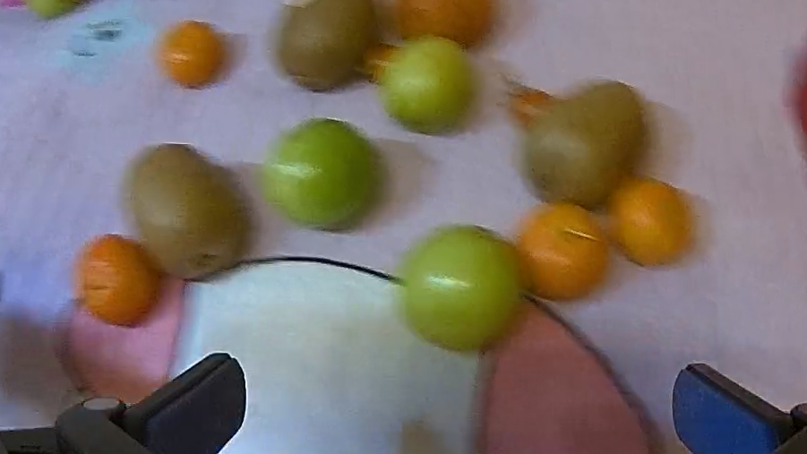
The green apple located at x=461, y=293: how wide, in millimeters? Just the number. 48
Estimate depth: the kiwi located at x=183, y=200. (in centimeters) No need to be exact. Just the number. 29
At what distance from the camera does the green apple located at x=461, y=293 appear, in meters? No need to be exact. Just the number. 0.26
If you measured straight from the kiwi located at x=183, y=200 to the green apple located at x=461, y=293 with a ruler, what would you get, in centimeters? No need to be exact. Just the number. 14
